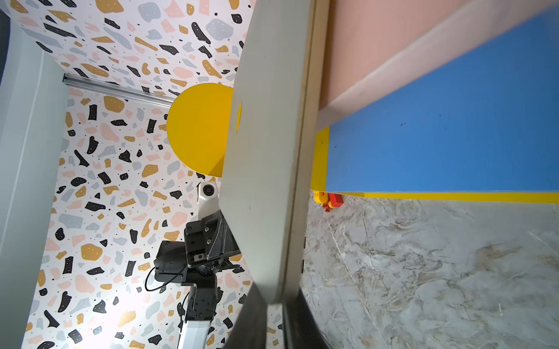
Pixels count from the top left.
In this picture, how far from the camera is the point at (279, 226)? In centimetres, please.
7.3 cm.
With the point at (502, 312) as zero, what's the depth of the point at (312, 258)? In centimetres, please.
Just about 50.7 cm.
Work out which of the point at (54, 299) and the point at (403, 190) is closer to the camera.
The point at (403, 190) is closer.
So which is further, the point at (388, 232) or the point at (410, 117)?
Farther: the point at (388, 232)
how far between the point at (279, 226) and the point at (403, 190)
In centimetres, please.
approx 32.4 cm
